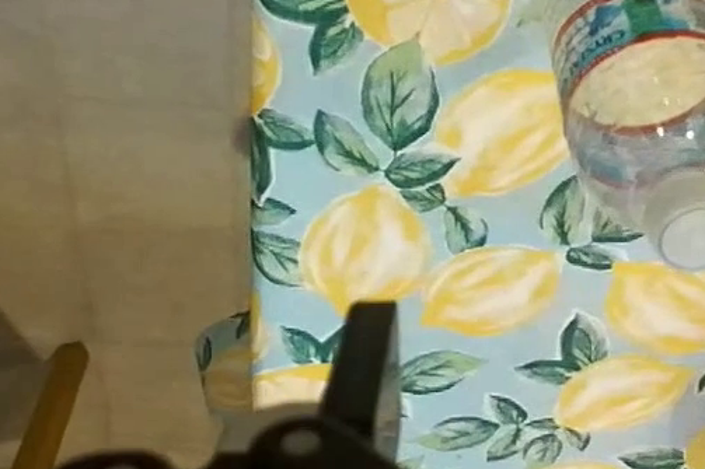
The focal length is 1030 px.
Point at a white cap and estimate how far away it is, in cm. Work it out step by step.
Position in the image: (688, 213)
Edge pixels: (693, 172), (693, 269)
Size in pixels = 269 − 172 = 97 px
True size ≈ 2.9 cm
Depth = focal length × true size ÷ size in pixels = 1030 × 2.9 ÷ 97 = 30.8 cm
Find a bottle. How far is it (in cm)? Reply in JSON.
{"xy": [665, 129], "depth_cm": 30.5}
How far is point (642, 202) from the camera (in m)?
0.308
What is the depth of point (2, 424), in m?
1.734
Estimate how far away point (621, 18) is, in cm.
33.4
